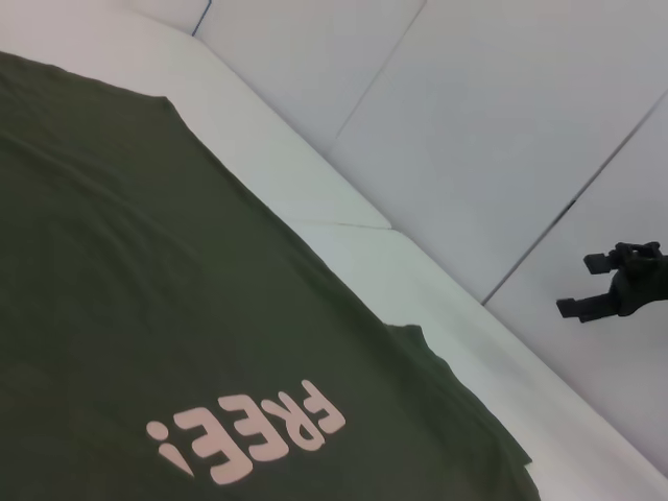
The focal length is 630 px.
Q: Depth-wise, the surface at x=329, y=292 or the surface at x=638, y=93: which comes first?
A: the surface at x=329, y=292
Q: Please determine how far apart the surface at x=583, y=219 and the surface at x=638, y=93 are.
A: about 175 mm
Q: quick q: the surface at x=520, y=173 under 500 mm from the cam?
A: no
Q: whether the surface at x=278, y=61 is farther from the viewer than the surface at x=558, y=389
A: yes
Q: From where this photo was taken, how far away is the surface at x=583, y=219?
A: about 876 mm
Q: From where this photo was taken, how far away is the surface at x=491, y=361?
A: about 785 mm
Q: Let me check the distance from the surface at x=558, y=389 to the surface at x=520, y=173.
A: about 306 mm
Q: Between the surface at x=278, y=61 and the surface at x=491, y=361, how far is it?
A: about 667 mm
